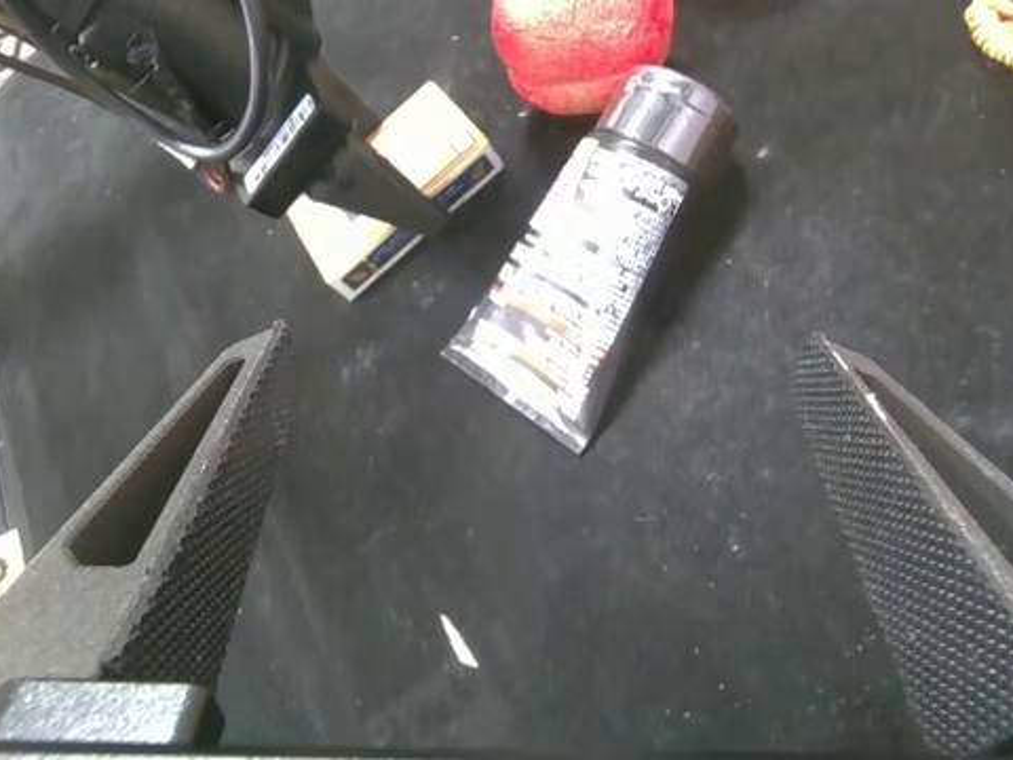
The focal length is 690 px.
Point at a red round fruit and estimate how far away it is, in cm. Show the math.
Position in the image: (585, 49)
Edge pixels: (501, 58), (665, 58)
Span in the image = 665 - 501 = 164 px
Real span ≈ 6.5 cm
Distance = focal length · real span / span in the image = 690 · 6.5 / 164 = 27.3 cm
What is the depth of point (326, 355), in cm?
32.1
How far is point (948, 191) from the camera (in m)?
0.22
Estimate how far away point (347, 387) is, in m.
0.31
